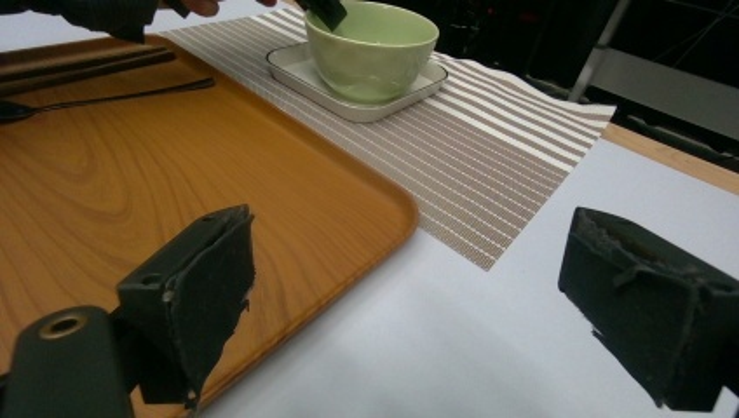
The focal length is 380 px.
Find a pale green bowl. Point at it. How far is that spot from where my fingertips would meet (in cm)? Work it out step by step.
Where the fingertips would meet: pixel (398, 230), depth ≈ 11.2 cm
Pale green bowl: pixel (370, 56), depth ≈ 30.9 cm
Ahead = object depth − fingertip depth = 30.9 − 11.2 = 19.7 cm
Right of the fingertips ≈ -0.8 cm
Down from the fingertips ≈ -13.1 cm
Distance = √(ahead² + right² + down²) = √(19.7² + (-0.8)² + (-13.1)²) = 23.7 cm
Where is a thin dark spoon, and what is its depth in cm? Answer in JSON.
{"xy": [20, 110], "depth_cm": 28.6}
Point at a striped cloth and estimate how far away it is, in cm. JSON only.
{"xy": [481, 148], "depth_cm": 33.0}
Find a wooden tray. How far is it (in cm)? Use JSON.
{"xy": [115, 169], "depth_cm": 25.2}
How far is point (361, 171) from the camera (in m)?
0.271
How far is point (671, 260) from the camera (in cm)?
6.4
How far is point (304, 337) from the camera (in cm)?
18.4
